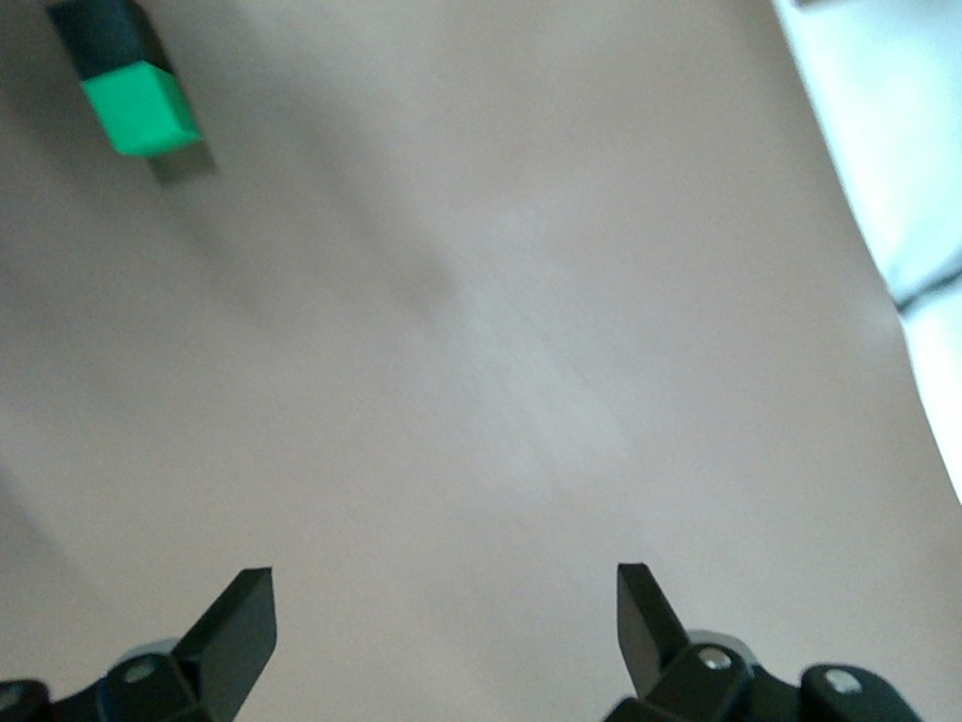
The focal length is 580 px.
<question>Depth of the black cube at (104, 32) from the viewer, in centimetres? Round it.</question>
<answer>29 centimetres</answer>
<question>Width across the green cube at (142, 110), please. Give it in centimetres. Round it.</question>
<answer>4 centimetres</answer>
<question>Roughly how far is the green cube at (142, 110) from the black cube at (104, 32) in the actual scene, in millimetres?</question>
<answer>39 millimetres</answer>
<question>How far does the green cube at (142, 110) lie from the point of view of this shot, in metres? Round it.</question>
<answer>0.29 metres</answer>
